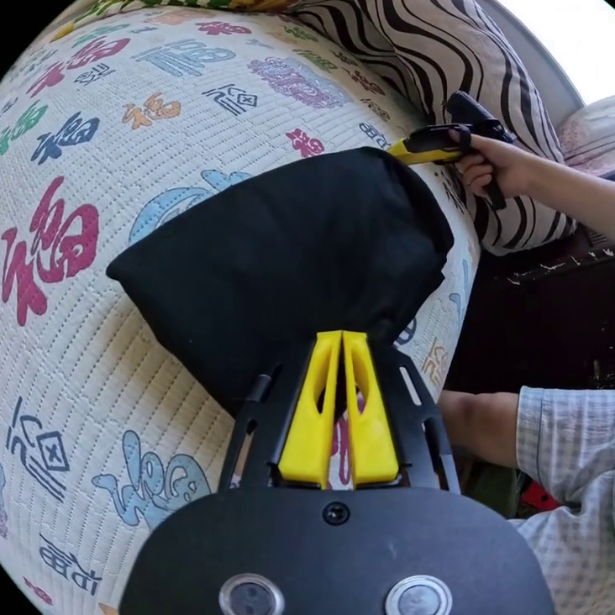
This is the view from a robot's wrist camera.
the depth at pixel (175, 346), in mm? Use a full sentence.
The distance between the lens and pixel (175, 346) is 137 mm.
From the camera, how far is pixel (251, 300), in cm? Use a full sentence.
The distance between the lens and pixel (251, 300) is 16.2 cm.
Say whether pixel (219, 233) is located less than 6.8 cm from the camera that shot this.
Nope
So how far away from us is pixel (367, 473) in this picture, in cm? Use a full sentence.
The camera sees pixel (367, 473) at a depth of 5.6 cm.
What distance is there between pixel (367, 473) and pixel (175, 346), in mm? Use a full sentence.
Pixel (175, 346) lies at a distance from pixel (367, 473) of about 131 mm.
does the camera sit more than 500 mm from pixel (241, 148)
Nope
